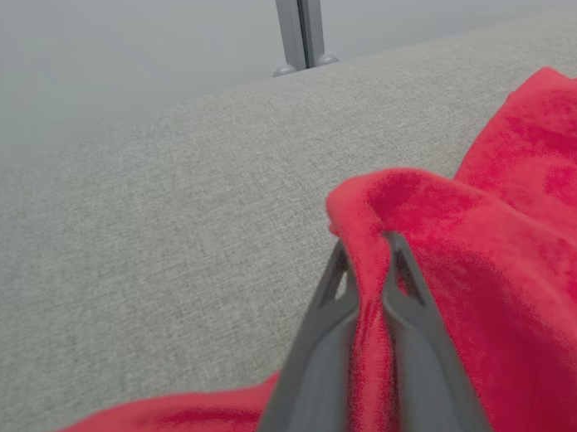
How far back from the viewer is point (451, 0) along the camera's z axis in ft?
2.00

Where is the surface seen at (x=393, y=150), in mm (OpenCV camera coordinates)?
(58, -37, 221)

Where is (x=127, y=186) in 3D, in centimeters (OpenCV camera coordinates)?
(-8.4, -1.6, 24.3)

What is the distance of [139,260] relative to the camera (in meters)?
0.20

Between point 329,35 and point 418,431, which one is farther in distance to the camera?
point 329,35

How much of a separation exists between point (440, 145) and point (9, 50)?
52.0cm

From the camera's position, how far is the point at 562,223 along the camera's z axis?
0.14m

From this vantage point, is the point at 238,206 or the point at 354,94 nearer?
the point at 238,206

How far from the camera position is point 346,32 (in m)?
0.61

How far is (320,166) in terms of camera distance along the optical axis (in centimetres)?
22.2

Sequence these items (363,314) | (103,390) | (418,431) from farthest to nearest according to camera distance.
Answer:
1. (103,390)
2. (363,314)
3. (418,431)

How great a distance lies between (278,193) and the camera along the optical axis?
0.21 metres

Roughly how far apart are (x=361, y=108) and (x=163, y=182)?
0.13 meters

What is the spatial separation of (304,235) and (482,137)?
9.5 centimetres

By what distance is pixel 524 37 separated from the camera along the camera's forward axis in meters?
0.32

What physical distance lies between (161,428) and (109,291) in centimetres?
7.1

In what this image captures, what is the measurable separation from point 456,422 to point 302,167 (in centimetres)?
18.0

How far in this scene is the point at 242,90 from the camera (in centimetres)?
32.9

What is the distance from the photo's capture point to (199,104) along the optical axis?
1.057 feet

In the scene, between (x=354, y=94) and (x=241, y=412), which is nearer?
(x=241, y=412)

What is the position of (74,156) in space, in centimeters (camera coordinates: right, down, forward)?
(-13.2, -3.7, 29.0)

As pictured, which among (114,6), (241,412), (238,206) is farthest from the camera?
(114,6)

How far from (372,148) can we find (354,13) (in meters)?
0.45
